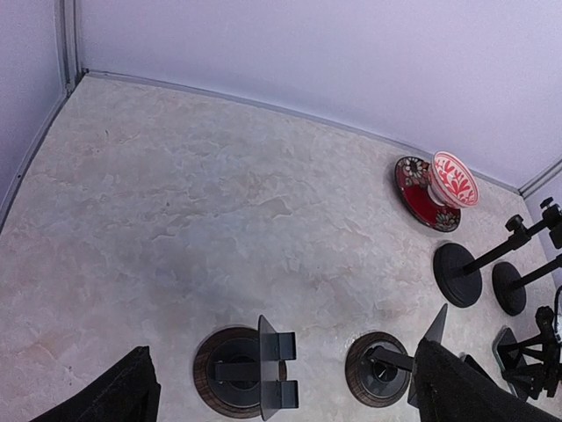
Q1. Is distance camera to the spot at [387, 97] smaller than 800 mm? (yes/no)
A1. Yes.

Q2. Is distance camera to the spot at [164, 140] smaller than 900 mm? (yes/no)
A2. Yes.

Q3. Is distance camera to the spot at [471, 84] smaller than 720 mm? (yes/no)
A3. Yes.

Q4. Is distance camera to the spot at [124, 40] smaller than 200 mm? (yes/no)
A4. No.

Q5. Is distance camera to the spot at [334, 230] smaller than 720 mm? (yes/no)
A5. Yes.

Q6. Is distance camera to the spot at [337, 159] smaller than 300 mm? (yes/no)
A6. No.

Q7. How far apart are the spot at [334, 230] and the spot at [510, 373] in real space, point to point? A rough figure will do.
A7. Straight line: 393 mm.

